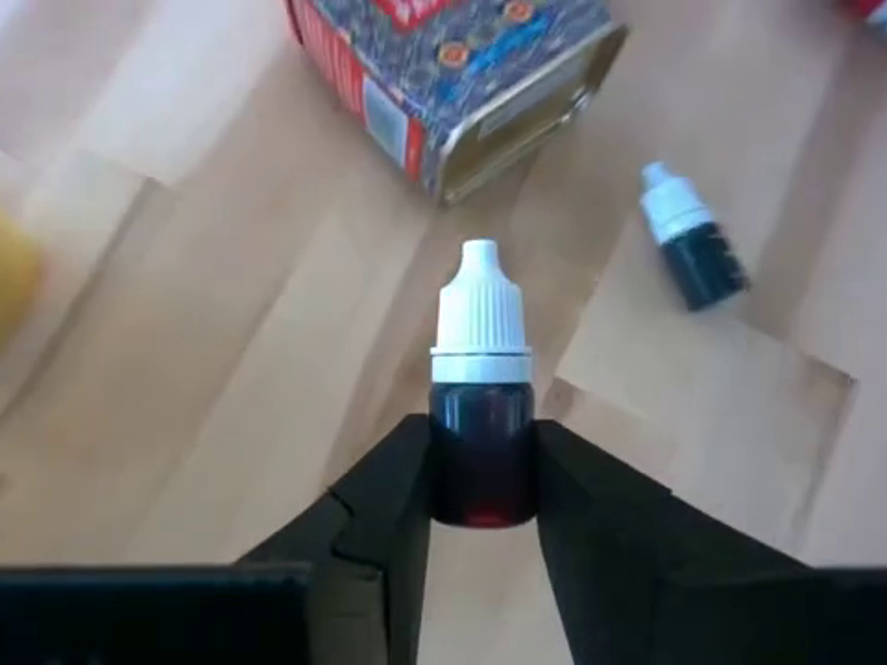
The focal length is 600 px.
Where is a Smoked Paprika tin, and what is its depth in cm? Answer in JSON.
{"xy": [449, 74], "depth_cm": 15.7}
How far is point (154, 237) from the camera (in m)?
0.191
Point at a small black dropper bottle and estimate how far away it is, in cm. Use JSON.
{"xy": [690, 241], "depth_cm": 17.9}
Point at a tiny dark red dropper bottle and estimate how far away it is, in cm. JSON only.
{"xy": [481, 399], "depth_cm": 9.7}
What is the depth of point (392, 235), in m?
0.194
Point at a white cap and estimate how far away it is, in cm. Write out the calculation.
Pixel: (481, 316)
Edges: (440, 312), (522, 312)
Size in pixels = 522 − 440 = 82 px
True size ≈ 1.4 cm
Depth = focal length × true size / size in pixels = 600 × 1.4 / 82 = 10.2 cm
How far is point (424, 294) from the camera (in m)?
0.190
